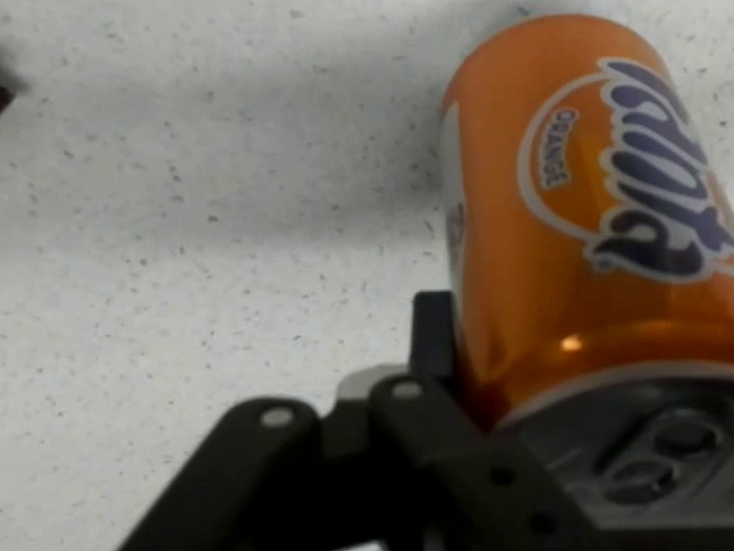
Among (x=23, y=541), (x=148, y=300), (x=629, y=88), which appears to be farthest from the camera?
(x=23, y=541)

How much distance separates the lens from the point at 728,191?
9.54 inches

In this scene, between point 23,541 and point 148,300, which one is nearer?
point 148,300

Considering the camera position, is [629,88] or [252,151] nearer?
[629,88]

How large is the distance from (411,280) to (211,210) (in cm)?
6.7

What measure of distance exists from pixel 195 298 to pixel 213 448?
169mm

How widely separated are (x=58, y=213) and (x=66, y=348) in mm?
62

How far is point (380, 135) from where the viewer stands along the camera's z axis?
231 mm

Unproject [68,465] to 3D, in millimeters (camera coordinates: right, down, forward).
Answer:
(-118, 75, 345)

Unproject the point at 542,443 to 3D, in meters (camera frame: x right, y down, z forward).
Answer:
(0.028, 0.027, 0.131)

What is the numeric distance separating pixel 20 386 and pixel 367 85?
0.18 meters

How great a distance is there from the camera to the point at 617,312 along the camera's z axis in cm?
12.4

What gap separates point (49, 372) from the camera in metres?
0.31

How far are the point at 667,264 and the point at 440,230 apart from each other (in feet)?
0.42

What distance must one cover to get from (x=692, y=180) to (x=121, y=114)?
0.15m

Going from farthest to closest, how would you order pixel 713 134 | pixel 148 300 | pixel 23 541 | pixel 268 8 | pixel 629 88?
pixel 23 541 > pixel 148 300 > pixel 713 134 > pixel 268 8 > pixel 629 88

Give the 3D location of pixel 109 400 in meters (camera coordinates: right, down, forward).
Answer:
(-0.094, 0.045, 0.316)

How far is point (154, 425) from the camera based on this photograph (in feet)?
1.07

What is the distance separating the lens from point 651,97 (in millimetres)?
165

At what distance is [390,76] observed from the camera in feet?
0.71

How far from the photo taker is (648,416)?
0.415 ft

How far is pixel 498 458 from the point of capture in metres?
0.10

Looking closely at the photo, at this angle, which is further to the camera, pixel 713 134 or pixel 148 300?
pixel 148 300
